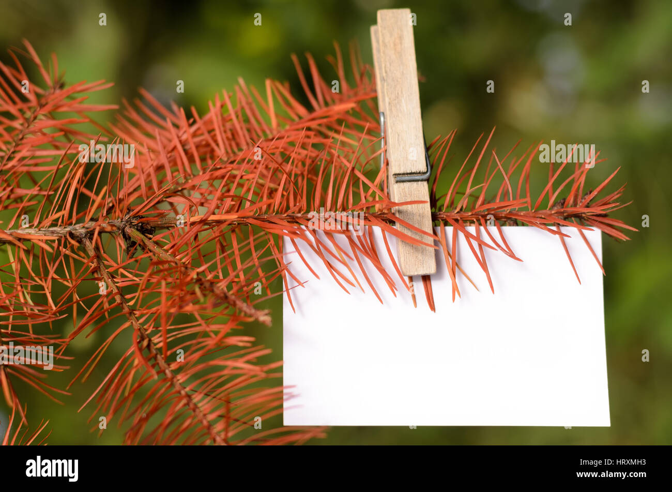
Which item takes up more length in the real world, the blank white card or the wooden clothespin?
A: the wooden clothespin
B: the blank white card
B: the blank white card

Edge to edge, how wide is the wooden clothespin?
0.4 inches

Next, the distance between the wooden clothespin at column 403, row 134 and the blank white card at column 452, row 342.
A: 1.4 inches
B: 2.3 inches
B: 2.3 inches

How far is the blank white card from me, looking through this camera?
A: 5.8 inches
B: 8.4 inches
A: 5.8 inches

